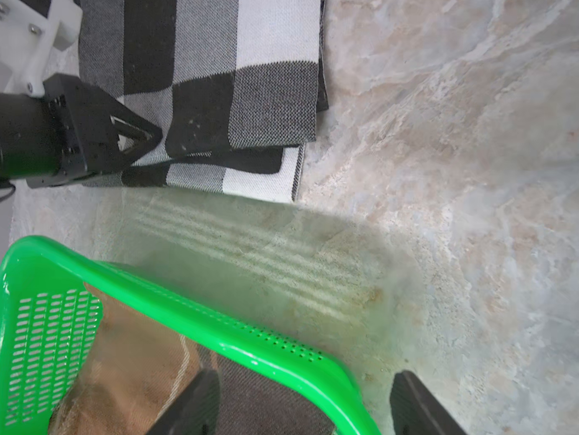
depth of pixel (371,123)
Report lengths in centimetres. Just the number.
23
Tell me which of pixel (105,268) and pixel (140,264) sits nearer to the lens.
pixel (105,268)
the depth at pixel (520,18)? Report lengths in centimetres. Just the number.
18
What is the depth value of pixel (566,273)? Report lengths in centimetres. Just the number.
17
